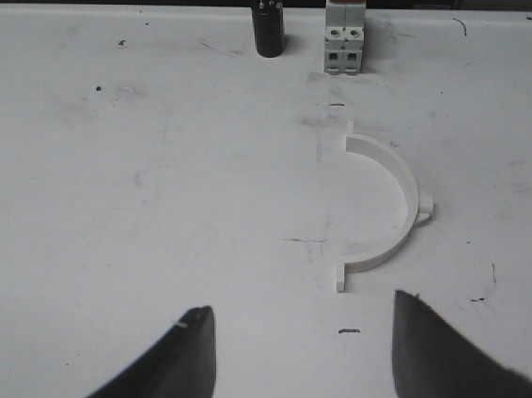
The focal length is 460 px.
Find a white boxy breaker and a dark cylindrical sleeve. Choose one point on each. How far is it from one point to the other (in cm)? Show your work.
White boxy breaker: at (343, 38), depth ≈ 42.1 cm
Dark cylindrical sleeve: at (269, 27), depth ≈ 44.3 cm
Offset in the image plane ≈ 7.1 cm
Depth offset = 44.3 - 42.1 = 2.2 cm
Distance = √(offset in the image plane² + depth offset²) = √(7.1² + 2.2²) = 7.4 cm
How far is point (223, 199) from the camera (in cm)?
39.3
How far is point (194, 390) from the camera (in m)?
0.094
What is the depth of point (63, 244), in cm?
37.6
